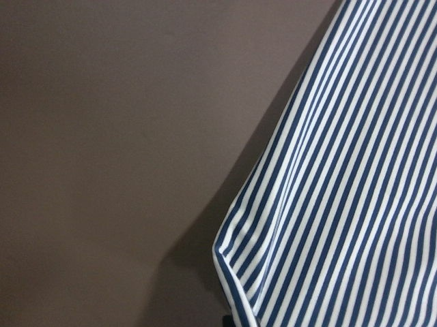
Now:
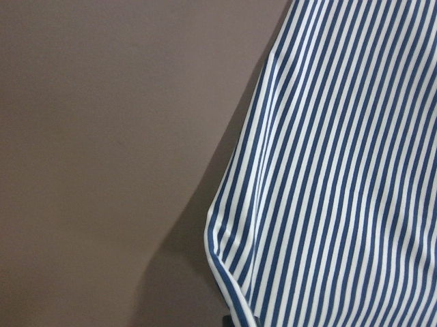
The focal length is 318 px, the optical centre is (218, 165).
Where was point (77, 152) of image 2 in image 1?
[99, 141]
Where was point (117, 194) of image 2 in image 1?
[137, 188]
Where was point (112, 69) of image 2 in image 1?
[144, 57]
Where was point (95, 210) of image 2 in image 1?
[113, 204]
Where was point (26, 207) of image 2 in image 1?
[42, 193]
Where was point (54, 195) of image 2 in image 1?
[72, 184]
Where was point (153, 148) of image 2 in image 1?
[179, 143]
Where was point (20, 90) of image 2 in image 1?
[46, 70]
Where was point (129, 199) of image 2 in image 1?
[149, 195]
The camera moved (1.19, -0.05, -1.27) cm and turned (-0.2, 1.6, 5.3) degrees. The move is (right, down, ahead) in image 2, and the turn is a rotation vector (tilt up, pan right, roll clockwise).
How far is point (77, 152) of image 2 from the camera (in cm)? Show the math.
Match in image 1: (99, 141)
Lens distortion: small
With the camera's turn undone = (99, 141) rotated by (0.2, -1.6, -5.3) degrees = (87, 151)
Disparity in x = 87 - 77 = 10 px
Pixels from centre = 87 - 218 = -131 px
Depth = (focal length · move right - pixels from centre · move ahead) / disparity = (318 · 1.19 - (-131) · (-1.27)) / 10 = (378.42 - 166.37) / 10 = 212.05 / 10 = 21.2 cm
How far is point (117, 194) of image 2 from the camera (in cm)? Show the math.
Match in image 1: (137, 188)
Lens distortion: small
With the camera's turn undone = (137, 188) rotated by (0.2, -1.6, -5.3) degrees = (130, 195)
Disparity in x = 130 - 117 = 13 px
Pixels from centre = 130 - 218 = -88 px
Depth = (focal length · move right - pixels from centre · move ahead) / disparity = (318 · 1.19 - (-88) · (-1.27)) / 13 = (378.42 - 111.76) / 13 = 266.66 / 13 = 20.5 cm
